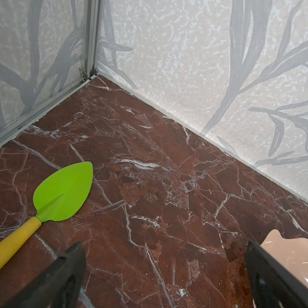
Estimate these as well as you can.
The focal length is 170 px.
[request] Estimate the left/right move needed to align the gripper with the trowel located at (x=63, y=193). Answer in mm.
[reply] 162 to the left
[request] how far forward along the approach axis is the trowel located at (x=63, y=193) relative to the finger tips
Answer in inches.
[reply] 6.5
